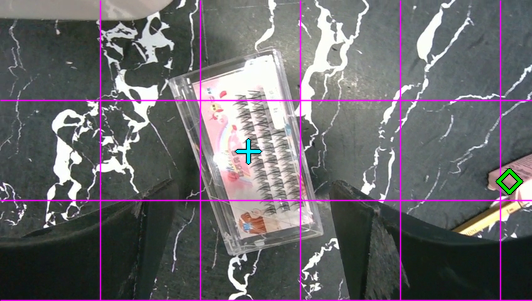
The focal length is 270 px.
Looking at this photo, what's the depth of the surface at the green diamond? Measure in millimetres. Roughly 161 millimetres.
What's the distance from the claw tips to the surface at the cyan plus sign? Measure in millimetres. Roughly 31 millimetres.
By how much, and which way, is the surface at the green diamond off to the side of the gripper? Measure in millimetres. Right: 153 millimetres.
